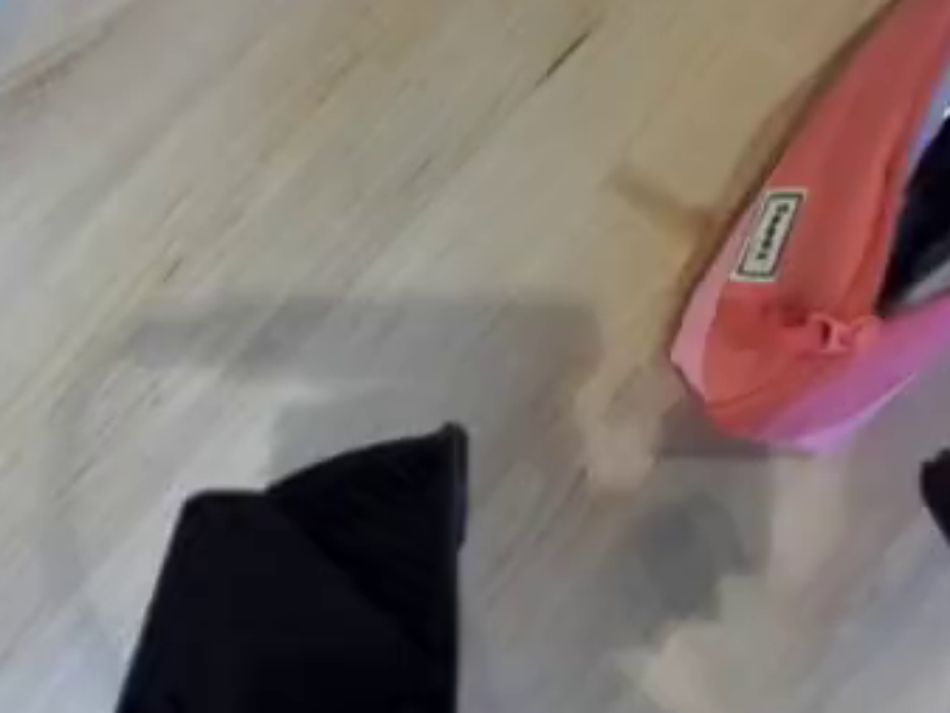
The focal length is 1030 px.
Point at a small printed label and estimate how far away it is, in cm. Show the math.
Pixel: (782, 201)
Endpoints: (753, 280), (785, 190)
Size in pixels = sqrt((785 - 753)**2 + (280 - 190)**2) = 96 px
Physical size ~ 3.6 cm
Distance = focal length * physical size / size in pixels = 1030 * 3.6 / 96 = 38.6 cm
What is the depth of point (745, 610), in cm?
40.3
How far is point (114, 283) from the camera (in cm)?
38.5
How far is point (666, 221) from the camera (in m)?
0.407
